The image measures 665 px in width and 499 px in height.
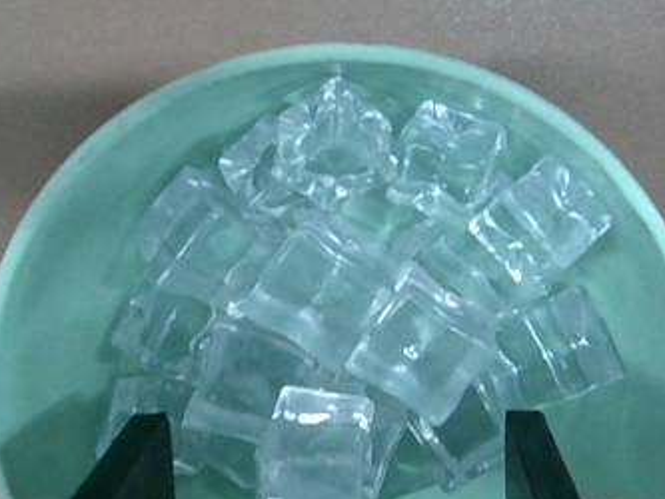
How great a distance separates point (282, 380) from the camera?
170 millimetres

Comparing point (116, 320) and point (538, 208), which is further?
point (116, 320)

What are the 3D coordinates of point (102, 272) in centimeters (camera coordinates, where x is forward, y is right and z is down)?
(16.6, -4.8, 0.4)

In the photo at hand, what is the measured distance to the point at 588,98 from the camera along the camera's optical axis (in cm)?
17.9

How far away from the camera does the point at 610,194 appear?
0.14 m

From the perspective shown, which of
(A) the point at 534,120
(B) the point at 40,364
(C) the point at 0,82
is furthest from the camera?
(C) the point at 0,82

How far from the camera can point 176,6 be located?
18.0 centimetres

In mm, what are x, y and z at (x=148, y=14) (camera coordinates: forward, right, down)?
(181, -43, -56)

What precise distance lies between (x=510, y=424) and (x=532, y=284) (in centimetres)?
3.0

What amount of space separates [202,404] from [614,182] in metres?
0.10

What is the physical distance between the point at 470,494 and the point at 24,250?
107mm

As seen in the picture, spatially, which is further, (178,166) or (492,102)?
(178,166)

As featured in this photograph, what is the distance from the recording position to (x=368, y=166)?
0.509ft

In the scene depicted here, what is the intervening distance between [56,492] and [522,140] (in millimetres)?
115

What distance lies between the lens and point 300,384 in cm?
17.0

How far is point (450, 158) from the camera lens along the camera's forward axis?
152mm

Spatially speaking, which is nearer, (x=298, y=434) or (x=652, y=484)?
(x=652, y=484)

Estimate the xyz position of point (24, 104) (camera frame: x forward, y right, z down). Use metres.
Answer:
(0.189, -0.074, -0.035)

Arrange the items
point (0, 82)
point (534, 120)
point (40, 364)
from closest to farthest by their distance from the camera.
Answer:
point (534, 120) → point (40, 364) → point (0, 82)

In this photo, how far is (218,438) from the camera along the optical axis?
0.17 m

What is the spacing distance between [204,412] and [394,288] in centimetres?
4.8

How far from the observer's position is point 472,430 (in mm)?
173
